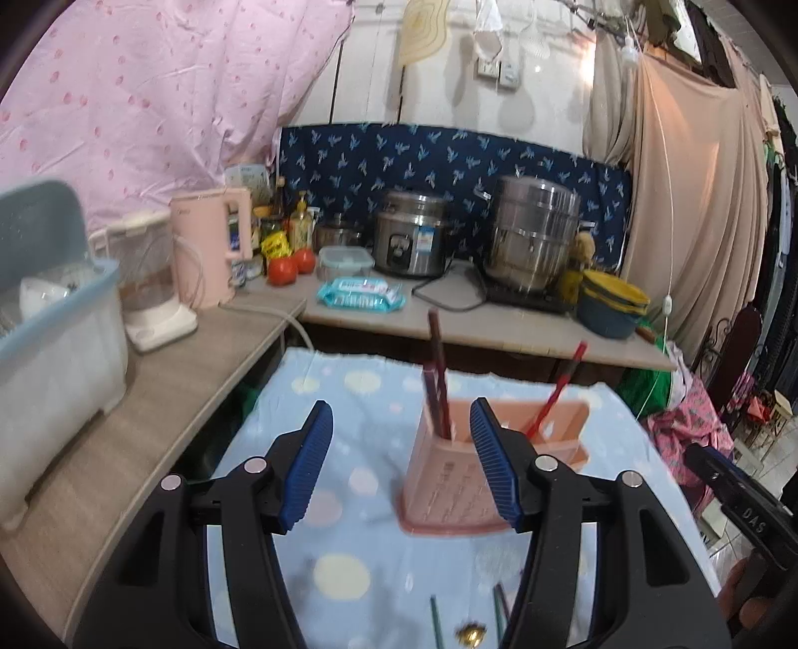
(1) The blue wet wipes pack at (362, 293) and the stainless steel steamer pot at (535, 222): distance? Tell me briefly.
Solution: About 49.9 centimetres.
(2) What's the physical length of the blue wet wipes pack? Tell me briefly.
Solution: Estimated 20.6 centimetres.
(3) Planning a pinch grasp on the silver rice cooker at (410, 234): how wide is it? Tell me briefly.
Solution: Roughly 21.7 centimetres.
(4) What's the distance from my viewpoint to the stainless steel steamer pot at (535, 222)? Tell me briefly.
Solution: About 74.2 centimetres.
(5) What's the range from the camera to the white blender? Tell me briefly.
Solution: Depth: 42.1 centimetres.
